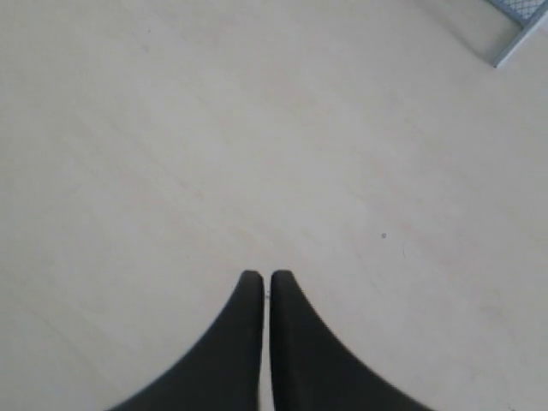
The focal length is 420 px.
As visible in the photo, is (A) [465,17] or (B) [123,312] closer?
(B) [123,312]

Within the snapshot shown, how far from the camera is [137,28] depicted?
47.4 cm

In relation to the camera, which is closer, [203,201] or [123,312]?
[123,312]

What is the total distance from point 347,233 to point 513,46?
0.285 metres

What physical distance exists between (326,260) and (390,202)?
0.092 meters

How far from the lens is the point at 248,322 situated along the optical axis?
87 millimetres

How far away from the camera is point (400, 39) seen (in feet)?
1.658

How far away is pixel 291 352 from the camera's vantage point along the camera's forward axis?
76 mm

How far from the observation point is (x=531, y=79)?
1.651 feet

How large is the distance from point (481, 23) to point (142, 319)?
1.687ft

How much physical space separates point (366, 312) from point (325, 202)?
4.31 inches

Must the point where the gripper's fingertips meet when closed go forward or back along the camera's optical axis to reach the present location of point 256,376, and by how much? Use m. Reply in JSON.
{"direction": "back", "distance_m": 0.052}

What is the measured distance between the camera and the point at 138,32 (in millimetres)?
472

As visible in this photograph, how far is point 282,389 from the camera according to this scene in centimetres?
7.5

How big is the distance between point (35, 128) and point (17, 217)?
0.301 feet

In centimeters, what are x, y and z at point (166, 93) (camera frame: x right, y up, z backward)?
(-11.2, 10.0, -44.7)

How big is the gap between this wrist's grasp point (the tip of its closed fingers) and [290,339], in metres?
0.040

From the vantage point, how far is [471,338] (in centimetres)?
38.1

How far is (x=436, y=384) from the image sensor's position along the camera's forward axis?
1.193 ft

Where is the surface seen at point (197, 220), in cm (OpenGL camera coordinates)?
(-7.1, -3.0, -39.7)

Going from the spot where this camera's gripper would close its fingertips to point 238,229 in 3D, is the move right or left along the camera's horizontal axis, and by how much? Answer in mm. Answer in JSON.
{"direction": "left", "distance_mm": 32}

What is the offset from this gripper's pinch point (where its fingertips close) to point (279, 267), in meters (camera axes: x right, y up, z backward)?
(0.007, -0.041, -0.268)

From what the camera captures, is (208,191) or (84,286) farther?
(208,191)

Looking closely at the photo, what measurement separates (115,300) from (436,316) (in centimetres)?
28.5

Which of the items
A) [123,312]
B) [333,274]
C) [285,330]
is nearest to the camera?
[285,330]

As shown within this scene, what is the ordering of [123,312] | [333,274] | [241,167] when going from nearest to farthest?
[123,312], [333,274], [241,167]

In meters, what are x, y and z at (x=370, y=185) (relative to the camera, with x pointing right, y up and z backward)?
(0.100, 0.003, -0.429)
